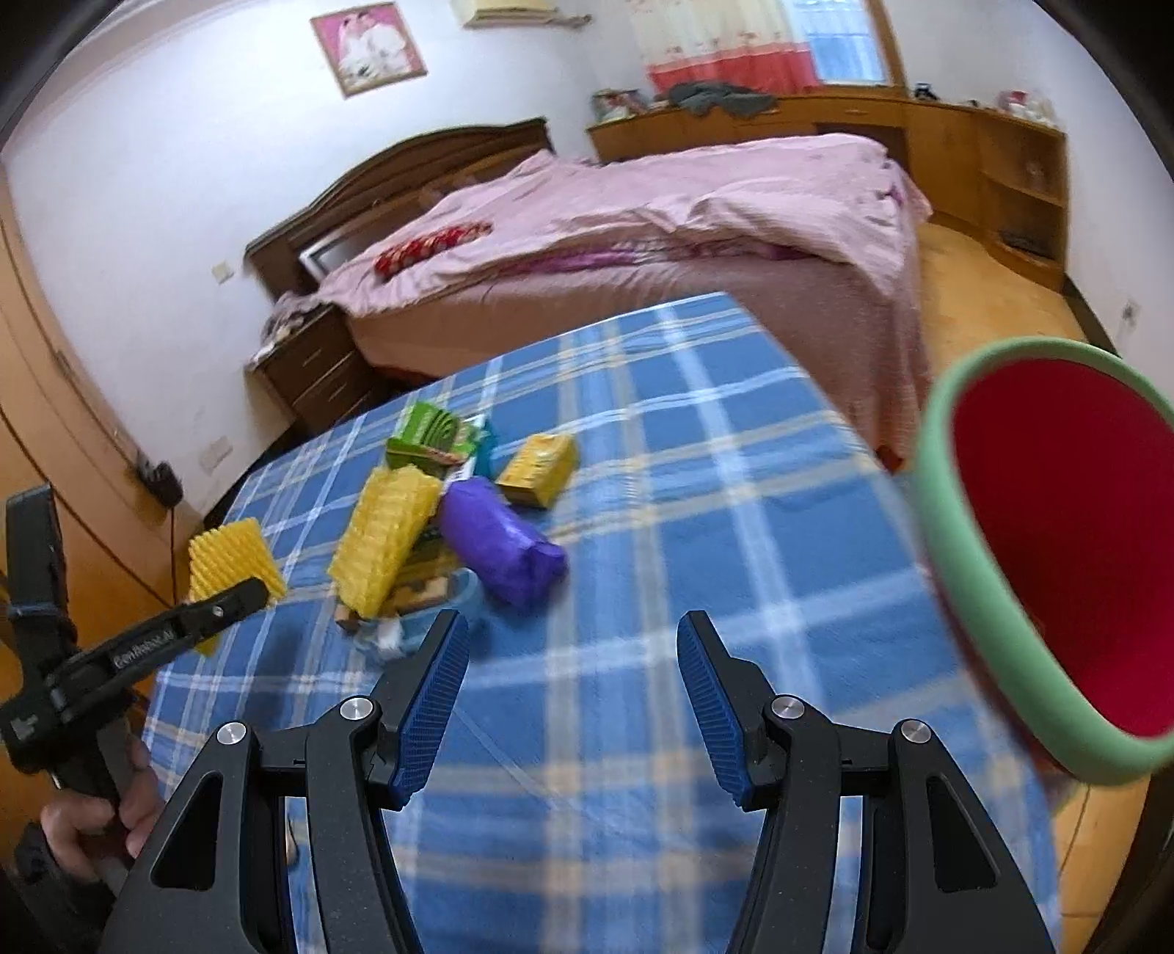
A gripper closing on the purple bag needs an opening of about 3.2 cm.
Of the purple bag and the yellow box, the more remote from the camera is the yellow box.
